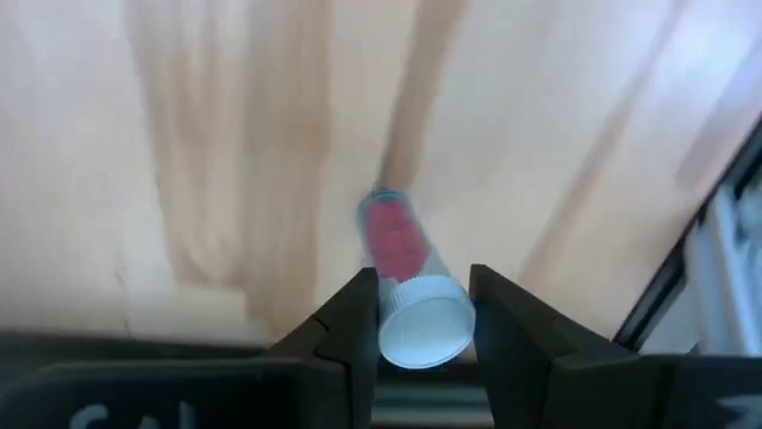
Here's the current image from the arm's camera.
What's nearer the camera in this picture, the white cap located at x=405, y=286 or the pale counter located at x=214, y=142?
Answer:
white cap
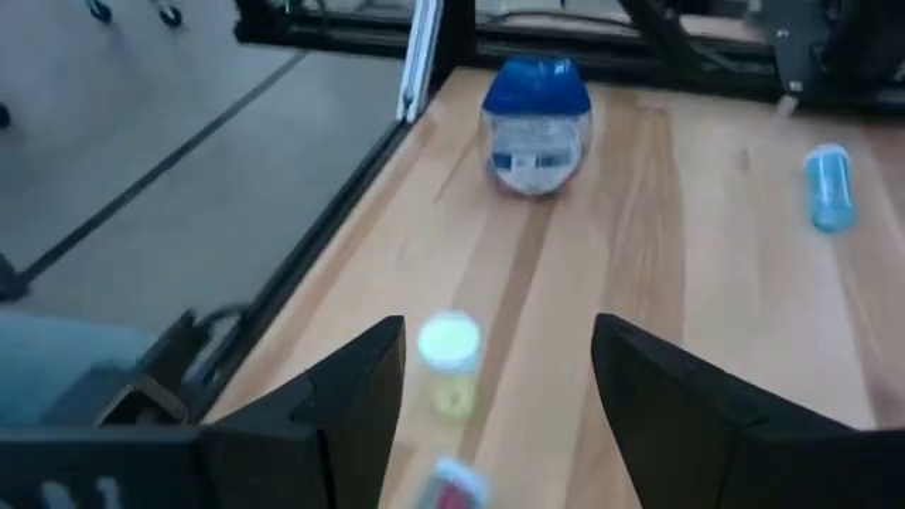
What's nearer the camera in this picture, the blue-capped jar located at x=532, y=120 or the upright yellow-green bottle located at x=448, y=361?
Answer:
upright yellow-green bottle
